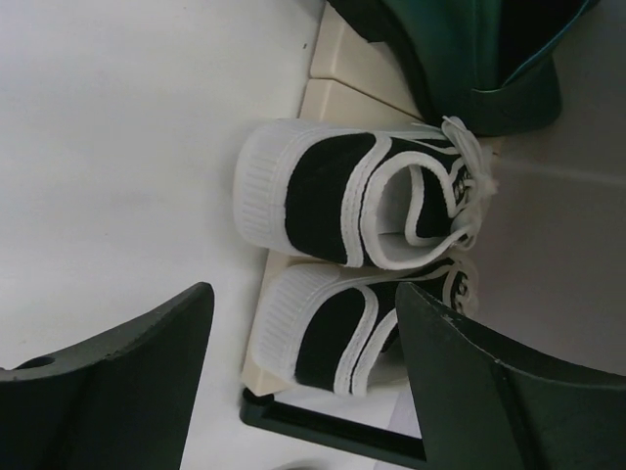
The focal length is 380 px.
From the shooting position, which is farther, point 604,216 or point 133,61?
point 604,216

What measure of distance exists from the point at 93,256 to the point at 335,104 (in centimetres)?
17.0

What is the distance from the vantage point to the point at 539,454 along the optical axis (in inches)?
2.42

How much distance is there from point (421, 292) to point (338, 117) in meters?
0.16

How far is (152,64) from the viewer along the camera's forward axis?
0.20m

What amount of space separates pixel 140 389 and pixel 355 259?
0.406 feet

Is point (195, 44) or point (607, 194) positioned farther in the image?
point (607, 194)

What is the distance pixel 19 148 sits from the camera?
17.5cm

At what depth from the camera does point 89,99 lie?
18.6 cm

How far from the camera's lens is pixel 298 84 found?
0.26m

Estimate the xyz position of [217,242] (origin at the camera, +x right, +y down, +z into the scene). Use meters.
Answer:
(-0.063, 0.003, 0.253)

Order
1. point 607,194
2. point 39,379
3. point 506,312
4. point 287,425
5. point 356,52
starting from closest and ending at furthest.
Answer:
point 39,379, point 356,52, point 287,425, point 607,194, point 506,312

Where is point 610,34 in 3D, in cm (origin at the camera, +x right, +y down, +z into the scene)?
(26.2, -17.9, 33.4)

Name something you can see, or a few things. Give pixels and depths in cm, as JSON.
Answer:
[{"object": "black-and-white sneakers", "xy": [342, 196], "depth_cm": 17.0}]

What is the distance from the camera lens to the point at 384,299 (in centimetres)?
23.0

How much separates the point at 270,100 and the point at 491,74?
13.5 cm

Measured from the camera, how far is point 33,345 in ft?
0.67

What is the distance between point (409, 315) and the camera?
0.13 metres
